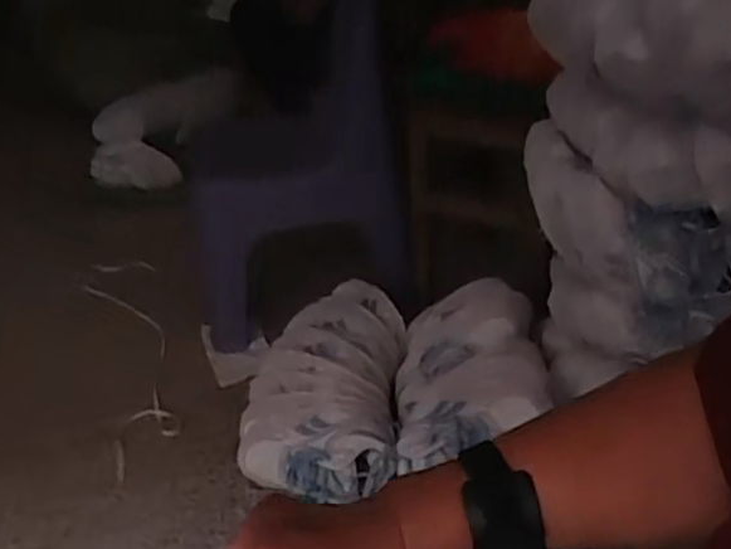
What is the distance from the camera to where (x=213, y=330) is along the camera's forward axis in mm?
1428

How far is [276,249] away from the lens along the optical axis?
4.188 ft

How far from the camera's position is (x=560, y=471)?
411mm

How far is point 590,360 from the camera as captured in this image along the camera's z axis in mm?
1037

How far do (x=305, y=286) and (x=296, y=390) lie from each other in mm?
276

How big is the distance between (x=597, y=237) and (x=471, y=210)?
0.219 m

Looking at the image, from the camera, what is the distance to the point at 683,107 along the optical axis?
788mm

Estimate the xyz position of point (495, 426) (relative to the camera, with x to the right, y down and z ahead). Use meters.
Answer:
(0.165, 0.193, 1.012)

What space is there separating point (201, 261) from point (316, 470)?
456mm

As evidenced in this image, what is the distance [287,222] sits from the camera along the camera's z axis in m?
1.309

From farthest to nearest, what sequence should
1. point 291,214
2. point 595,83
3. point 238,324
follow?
point 238,324 → point 291,214 → point 595,83

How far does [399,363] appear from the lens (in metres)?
1.142

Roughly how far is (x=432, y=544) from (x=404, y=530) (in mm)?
17

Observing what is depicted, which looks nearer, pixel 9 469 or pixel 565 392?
pixel 565 392

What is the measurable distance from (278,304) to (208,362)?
0.159 m

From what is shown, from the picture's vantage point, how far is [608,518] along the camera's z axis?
15.90 inches

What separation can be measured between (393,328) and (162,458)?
41.3 centimetres

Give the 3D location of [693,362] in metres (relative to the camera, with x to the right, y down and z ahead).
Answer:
(0.160, 0.043, 0.394)

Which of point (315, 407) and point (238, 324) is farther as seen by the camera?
point (238, 324)

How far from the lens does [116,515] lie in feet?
3.678

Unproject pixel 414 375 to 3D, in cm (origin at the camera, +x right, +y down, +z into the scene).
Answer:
(6.8, 14.1, 110.0)

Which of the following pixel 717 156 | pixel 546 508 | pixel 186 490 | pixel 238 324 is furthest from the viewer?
pixel 238 324

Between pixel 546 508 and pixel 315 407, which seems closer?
pixel 546 508
